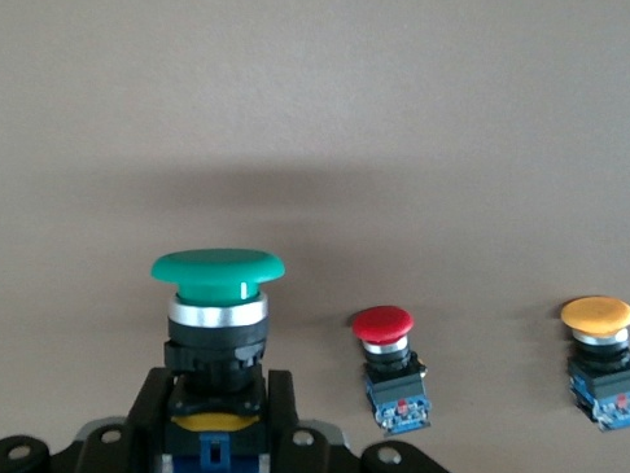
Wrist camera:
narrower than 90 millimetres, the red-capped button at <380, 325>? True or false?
True

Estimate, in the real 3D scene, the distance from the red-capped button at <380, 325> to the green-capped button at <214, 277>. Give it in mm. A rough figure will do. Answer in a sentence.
The estimated distance from the green-capped button at <214, 277> to the red-capped button at <380, 325> is 204 millimetres.

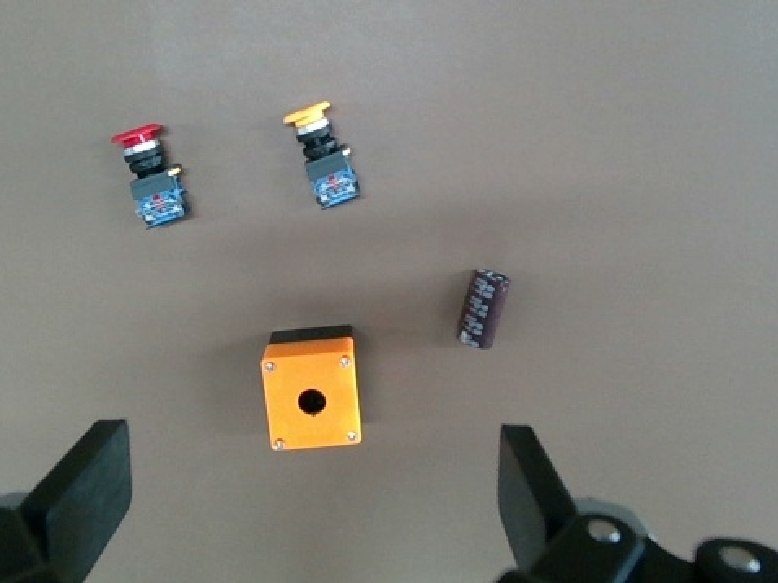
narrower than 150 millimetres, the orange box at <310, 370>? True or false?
True

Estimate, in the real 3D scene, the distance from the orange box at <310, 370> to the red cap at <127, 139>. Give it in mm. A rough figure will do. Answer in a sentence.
The estimated distance from the red cap at <127, 139> to the orange box at <310, 370> is 228 millimetres.

